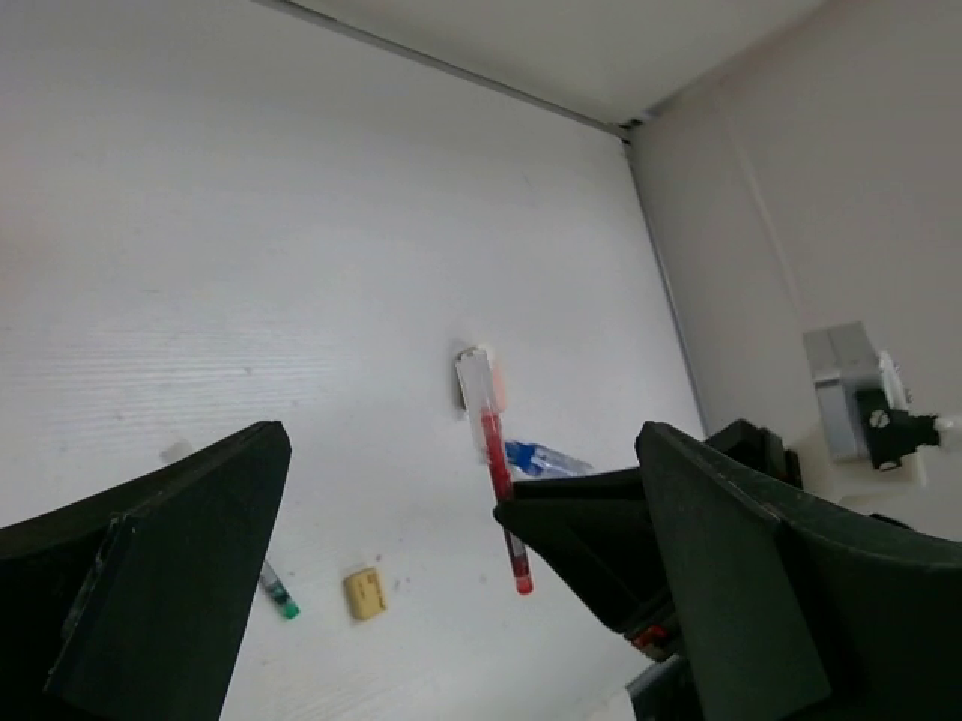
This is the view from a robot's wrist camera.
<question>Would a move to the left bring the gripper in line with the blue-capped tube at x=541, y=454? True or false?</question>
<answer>False</answer>
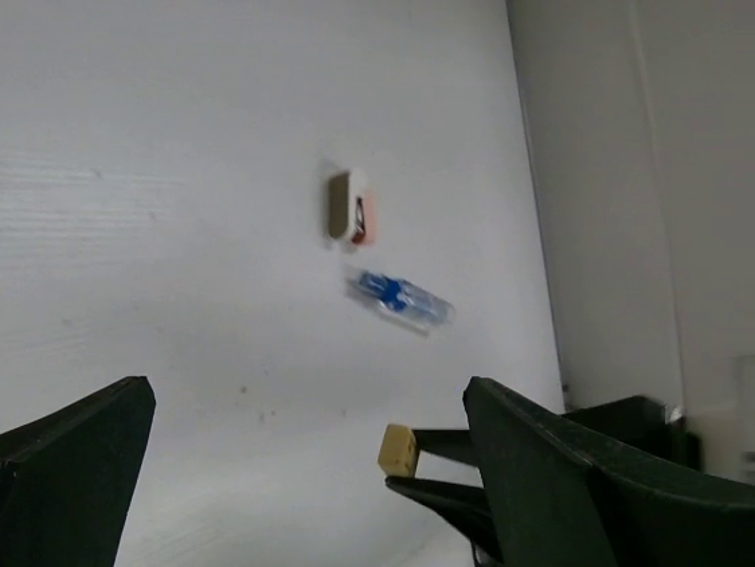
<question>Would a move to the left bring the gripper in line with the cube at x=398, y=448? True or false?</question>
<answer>False</answer>
